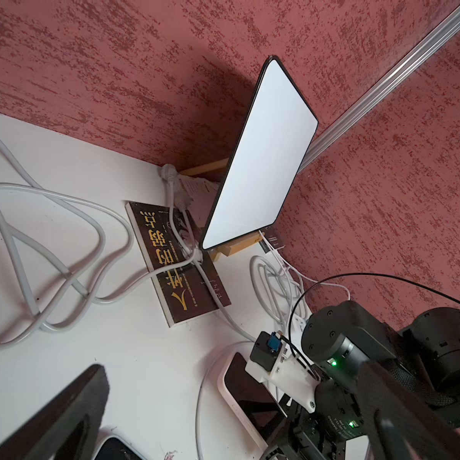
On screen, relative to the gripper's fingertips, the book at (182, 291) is higher.
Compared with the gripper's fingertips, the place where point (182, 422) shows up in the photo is lower.
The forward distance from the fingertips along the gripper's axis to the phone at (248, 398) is 6 in.
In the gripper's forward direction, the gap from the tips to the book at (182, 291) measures 10 in.
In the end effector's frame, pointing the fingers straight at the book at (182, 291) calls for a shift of 3 in to the left and 7 in down.
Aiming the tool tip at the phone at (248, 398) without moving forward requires 1 in to the right and 11 in down.
